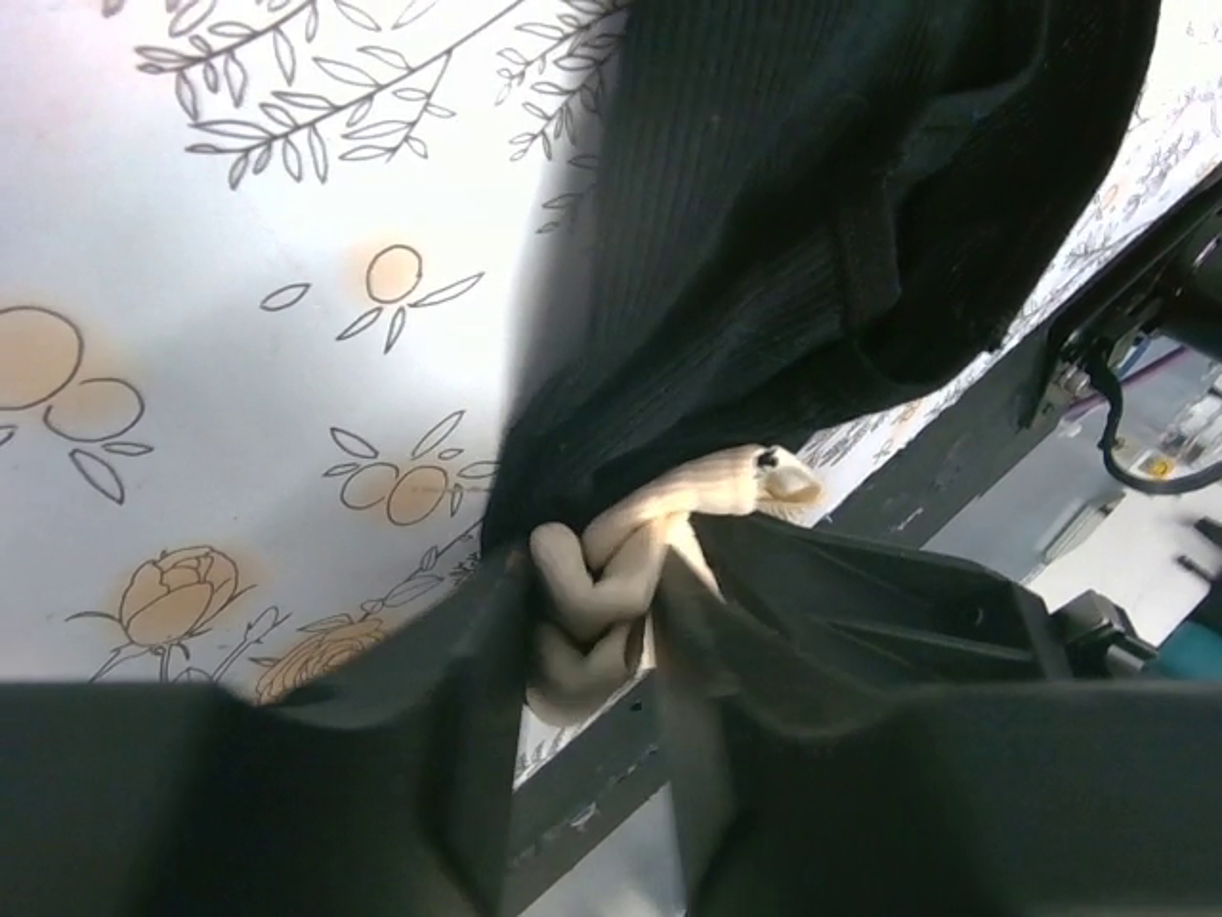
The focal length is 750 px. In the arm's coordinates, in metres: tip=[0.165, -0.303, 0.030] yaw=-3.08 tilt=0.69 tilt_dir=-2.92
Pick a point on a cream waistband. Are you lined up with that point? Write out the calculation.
Cream waistband: at (650, 532)
Going straight down, the gripper lands at: (550, 517)
Gap right in the picture ≈ 0.005 m
Gap up in the picture ≈ 0.013 m
Picture right, in the arm's axes = (cos(yaw), sin(yaw)) = (cos(-3.08), sin(-3.08)) = (-0.998, -0.062)
Picture up, in the arm's axes = (-sin(yaw), cos(yaw)) = (0.062, -0.998)
Move = gap right · picture right + gap up · picture up = 0.005 · (-0.998, -0.062) + 0.013 · (0.062, -0.998) = (-0.004, -0.013) m
Target = tip + move = (0.165, -0.303) + (-0.004, -0.013) = (0.161, -0.316) m
Distance to move = √((-0.004)² + (-0.013)²) = 0.014 m
Lined up (within 0.02 m)? 0.014 < 0.02, so yes
